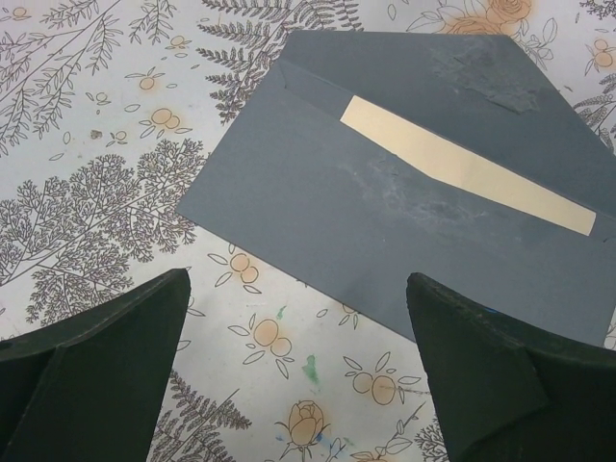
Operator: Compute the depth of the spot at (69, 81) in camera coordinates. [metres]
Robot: 0.216 m
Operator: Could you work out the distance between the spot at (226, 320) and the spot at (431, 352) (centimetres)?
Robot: 9.8 cm
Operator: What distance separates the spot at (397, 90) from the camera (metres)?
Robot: 0.217 m
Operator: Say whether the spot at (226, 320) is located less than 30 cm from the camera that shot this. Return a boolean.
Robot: true
